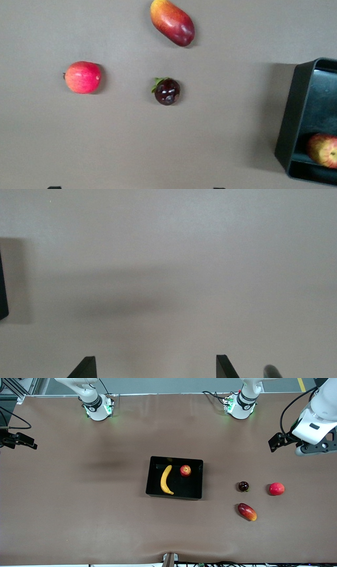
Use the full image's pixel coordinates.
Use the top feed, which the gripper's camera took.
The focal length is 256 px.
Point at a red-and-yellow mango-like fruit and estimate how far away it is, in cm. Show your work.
Position in the image: (172, 21)
Endpoints: (150, 4), (193, 38)
Size in the image = sqrt((193 - 150)**2 + (38 - 4)**2) = 55 px
Actual size ~ 11.8 cm
Distance = focal length * actual size / size in the image = 256 * 11.8 / 55 = 54.9 cm
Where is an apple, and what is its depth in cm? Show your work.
Position in the image: (328, 151)
Endpoints: (324, 166), (332, 135)
Size in the image = sqrt((332 - 324)**2 + (166 - 135)**2) = 32 px
Actual size ~ 6.6 cm
Distance = focal length * actual size / size in the image = 256 * 6.6 / 32 = 52.8 cm
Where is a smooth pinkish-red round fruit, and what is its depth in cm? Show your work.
Position in the image: (83, 77)
Endpoints: (64, 77), (102, 77)
Size in the image = 102 - 64 = 38 px
Actual size ~ 8.5 cm
Distance = focal length * actual size / size in the image = 256 * 8.5 / 38 = 57.3 cm
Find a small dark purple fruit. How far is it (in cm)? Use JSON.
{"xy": [167, 92], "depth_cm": 55.9}
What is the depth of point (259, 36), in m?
0.569
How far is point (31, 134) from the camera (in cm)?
66.9
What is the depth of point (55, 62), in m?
0.634
